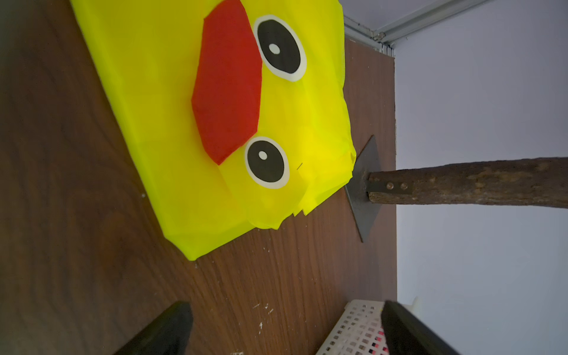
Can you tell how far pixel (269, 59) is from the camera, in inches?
About 7.3 inches
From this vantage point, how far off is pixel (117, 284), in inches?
About 5.0 inches
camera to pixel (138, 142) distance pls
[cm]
About 12.6 centimetres
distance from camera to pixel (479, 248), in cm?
About 46.1 centimetres
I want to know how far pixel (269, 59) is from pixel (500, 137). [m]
About 0.495 metres
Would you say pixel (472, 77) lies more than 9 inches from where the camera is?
Yes
